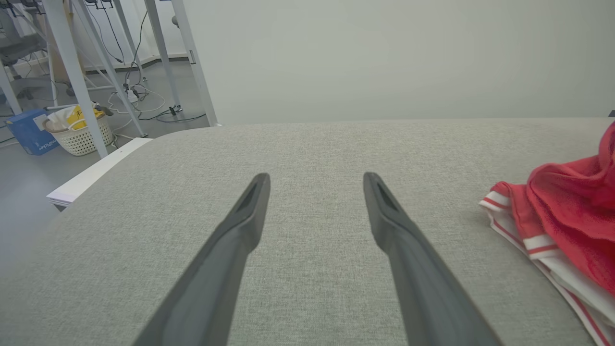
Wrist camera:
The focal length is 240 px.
Depth comparison between the point at <224, 231> and the white woven basket near <82, 137>: which is farther?

The white woven basket near <82, 137>

Which is nearest the camera out of the point at <242, 181> and the point at <506, 299>?

The point at <506, 299>

How far apart are the point at <412, 49> and the white woven basket near <82, 137> in real space, point to point in centimetres?

~147.2 centimetres

Is it the point at <247, 306> or the point at <412, 49> that's farther from the camera?

The point at <412, 49>

Estimate how far from the lens the point at <563, 314> is. I need it in centimetres.

~15.5 centimetres

